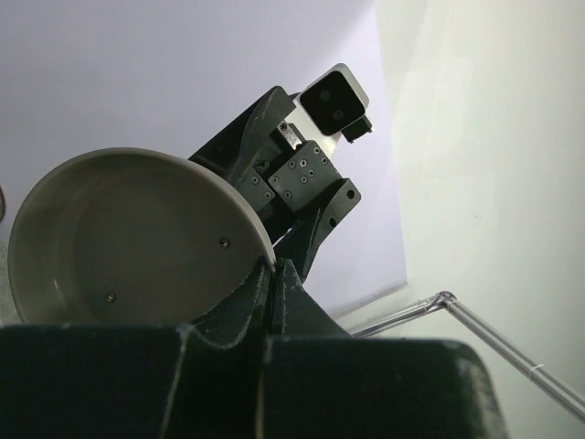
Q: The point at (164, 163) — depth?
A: I'd say 13.8 centimetres.
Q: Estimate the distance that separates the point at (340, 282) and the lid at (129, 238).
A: About 84.4 centimetres apart.
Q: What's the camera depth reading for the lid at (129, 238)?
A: About 15.3 centimetres.
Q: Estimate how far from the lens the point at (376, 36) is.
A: 78.2 centimetres or so.
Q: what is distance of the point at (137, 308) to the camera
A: Around 16.2 centimetres.
